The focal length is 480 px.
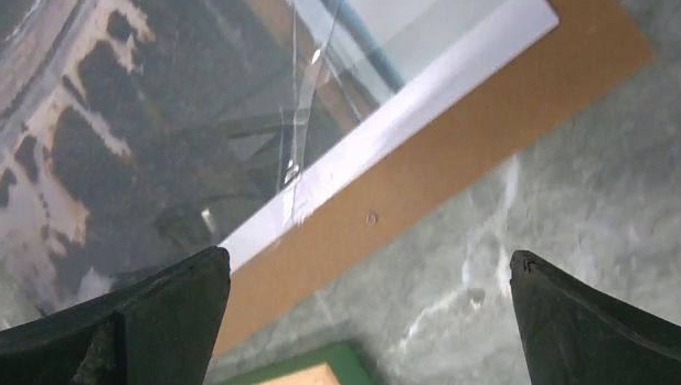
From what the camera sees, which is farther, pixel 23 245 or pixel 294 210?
pixel 23 245

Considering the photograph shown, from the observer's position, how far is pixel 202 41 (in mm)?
218

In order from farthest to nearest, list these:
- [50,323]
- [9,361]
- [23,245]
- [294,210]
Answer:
1. [23,245]
2. [294,210]
3. [50,323]
4. [9,361]

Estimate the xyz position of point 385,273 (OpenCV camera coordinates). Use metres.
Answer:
(0.021, 0.037, 0.217)

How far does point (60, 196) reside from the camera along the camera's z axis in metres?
0.315

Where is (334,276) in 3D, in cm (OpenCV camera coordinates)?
(-0.2, 3.9, 22.6)

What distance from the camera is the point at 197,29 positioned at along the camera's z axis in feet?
0.712

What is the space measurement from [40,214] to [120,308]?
11.09 inches

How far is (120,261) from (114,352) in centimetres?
23.5

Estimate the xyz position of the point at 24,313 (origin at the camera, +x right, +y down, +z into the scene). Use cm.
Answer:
(-25.3, 9.8, 40.8)

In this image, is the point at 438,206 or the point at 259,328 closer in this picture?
the point at 438,206

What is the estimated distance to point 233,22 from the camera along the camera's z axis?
20.7 centimetres

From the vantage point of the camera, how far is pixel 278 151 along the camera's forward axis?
218 millimetres

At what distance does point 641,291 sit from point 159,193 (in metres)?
0.233

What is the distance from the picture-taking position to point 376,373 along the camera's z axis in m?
0.241

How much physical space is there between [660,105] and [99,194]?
0.939 feet

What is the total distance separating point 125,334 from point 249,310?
17.3 centimetres

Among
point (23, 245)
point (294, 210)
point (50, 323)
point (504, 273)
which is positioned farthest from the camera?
point (23, 245)

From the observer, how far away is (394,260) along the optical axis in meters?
0.213

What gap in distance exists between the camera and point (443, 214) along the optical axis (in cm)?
19.3

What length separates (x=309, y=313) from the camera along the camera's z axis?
250 millimetres

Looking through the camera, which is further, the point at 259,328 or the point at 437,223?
the point at 259,328

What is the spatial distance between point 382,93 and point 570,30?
70 millimetres
